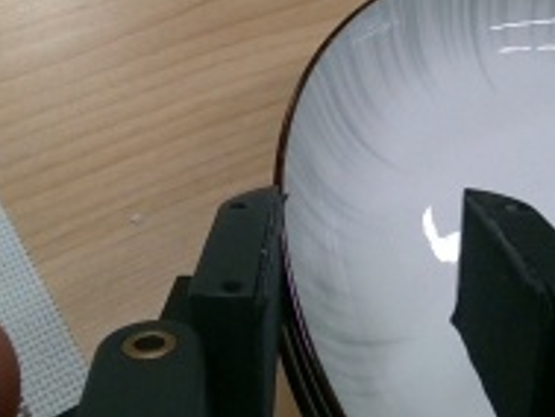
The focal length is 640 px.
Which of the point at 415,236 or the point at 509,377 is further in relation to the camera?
the point at 415,236

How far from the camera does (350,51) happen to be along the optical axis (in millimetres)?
147

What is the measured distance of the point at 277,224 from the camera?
92 millimetres

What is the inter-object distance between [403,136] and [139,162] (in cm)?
7.3

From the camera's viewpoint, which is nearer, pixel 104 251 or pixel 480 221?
pixel 480 221

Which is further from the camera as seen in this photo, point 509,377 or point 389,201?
point 389,201

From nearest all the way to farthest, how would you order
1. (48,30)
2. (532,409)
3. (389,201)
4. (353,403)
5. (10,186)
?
(532,409) < (353,403) < (389,201) < (10,186) < (48,30)

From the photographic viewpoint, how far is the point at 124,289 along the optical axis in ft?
0.518

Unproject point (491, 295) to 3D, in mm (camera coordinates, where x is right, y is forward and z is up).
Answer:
(29, 86, -12)

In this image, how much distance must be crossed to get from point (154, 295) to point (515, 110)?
4.38 inches

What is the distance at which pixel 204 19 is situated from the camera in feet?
0.714

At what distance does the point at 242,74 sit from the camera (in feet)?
0.671

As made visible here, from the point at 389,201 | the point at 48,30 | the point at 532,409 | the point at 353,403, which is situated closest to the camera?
the point at 532,409

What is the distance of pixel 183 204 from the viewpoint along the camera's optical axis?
17.4cm

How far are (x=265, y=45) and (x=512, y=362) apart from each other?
0.517 feet

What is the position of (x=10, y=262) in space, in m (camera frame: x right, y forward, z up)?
(-0.064, 0.159, -0.013)

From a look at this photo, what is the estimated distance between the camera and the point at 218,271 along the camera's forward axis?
77 mm

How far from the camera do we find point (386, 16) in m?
0.154

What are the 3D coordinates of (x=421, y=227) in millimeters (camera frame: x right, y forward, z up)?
(35, 155, -5)

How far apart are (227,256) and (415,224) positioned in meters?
0.083

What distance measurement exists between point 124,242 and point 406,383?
82 millimetres

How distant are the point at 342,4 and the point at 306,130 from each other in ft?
0.402

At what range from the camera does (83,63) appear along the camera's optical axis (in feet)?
0.656
